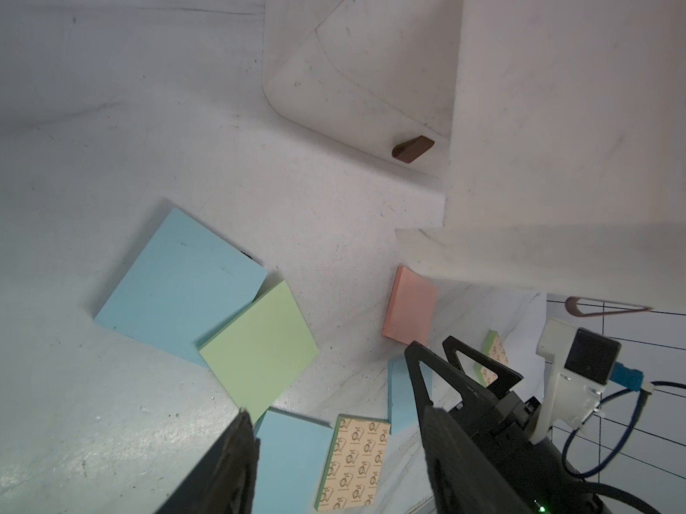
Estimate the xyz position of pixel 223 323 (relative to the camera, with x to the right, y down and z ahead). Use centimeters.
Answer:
(-8.5, 4.4, 20.3)

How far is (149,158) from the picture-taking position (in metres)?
0.178

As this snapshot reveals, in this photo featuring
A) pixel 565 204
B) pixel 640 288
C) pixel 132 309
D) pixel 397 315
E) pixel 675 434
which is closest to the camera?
pixel 640 288

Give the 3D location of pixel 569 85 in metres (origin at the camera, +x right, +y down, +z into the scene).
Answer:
(0.070, -0.050, 0.092)

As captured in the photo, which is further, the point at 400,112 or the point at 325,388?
the point at 325,388

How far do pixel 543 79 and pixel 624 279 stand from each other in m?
0.066

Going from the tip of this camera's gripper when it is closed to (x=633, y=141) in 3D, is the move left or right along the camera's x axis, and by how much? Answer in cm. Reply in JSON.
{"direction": "right", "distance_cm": 8.0}

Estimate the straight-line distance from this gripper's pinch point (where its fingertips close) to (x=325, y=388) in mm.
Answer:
188

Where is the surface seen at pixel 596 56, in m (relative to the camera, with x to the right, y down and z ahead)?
(0.074, -0.055, 0.087)

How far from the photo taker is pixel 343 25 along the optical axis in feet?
0.521

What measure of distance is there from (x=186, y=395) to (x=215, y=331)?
0.043 metres

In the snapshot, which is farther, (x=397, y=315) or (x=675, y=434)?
(x=675, y=434)

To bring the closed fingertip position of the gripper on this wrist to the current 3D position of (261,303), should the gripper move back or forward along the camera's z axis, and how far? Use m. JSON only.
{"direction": "forward", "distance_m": 0.125}

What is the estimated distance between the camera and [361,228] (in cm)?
29.8

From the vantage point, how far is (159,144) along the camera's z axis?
18.2 cm

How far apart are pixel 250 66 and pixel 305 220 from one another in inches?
4.69

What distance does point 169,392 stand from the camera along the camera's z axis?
7.32 inches

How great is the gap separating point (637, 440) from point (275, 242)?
0.808 metres

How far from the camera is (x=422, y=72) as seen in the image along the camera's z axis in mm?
180

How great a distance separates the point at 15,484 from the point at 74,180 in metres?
0.150

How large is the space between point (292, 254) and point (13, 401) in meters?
0.177

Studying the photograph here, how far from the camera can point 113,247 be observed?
16.7 centimetres

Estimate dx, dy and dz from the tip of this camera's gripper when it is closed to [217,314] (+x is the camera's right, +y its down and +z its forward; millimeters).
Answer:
(-86, -13, 106)

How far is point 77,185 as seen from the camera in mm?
156

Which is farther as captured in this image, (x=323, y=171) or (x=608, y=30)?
(x=323, y=171)

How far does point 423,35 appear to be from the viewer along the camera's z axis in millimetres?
153

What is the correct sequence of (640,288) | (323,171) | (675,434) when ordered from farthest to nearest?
(675,434) → (323,171) → (640,288)
